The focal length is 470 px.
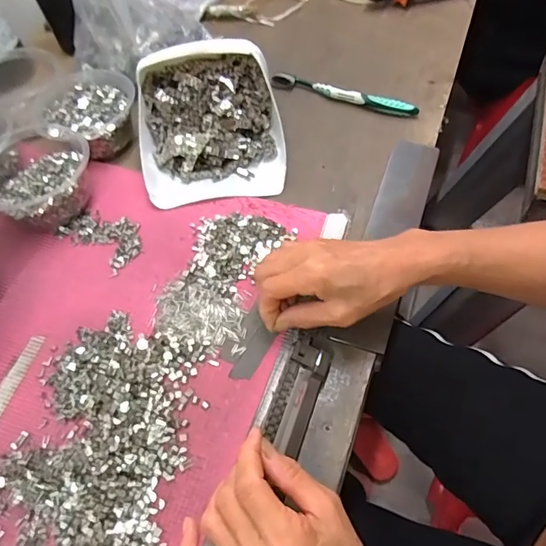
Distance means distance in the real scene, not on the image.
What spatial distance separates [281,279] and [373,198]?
0.619 ft

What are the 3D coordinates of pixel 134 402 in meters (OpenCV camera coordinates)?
(-0.114, 0.105, 0.381)

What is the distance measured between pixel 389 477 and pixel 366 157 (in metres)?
0.733

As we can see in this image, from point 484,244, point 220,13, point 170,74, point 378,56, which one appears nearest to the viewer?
point 484,244

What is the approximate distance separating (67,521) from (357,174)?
1.373ft

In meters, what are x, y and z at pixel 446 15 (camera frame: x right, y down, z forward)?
(0.238, -0.354, 0.639)

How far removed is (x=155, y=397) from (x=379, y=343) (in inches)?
7.78

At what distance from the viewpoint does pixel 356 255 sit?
35.4cm

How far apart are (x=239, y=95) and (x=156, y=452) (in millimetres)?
379

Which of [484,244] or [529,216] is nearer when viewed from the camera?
[484,244]

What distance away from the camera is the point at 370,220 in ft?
1.547

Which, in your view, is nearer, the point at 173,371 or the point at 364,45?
the point at 173,371

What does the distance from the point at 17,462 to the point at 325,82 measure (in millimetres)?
515

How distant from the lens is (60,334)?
0.431m

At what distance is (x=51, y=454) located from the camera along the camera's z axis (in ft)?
1.227

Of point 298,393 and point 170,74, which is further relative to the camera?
point 170,74

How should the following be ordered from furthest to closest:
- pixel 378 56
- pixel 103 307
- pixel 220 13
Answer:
pixel 220 13
pixel 378 56
pixel 103 307

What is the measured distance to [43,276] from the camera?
464 mm

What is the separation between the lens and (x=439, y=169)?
4.518 ft

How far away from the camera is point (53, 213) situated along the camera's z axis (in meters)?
0.463

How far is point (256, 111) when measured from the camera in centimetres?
52.6

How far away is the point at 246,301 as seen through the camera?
0.431 meters

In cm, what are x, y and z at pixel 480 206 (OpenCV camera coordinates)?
(42.2, -13.6, 94.6)
